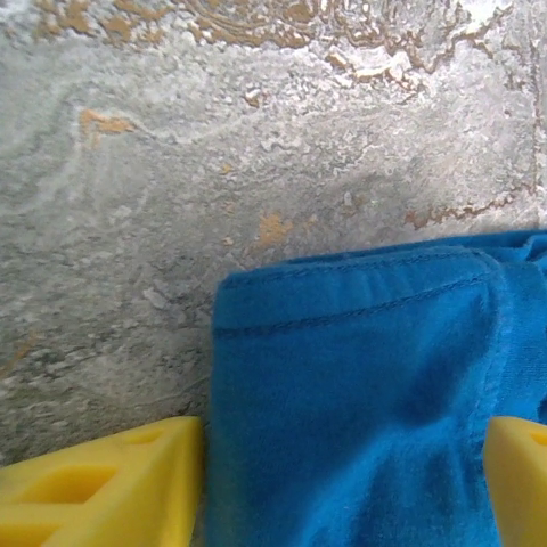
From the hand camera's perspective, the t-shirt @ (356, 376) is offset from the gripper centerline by 16 mm up.
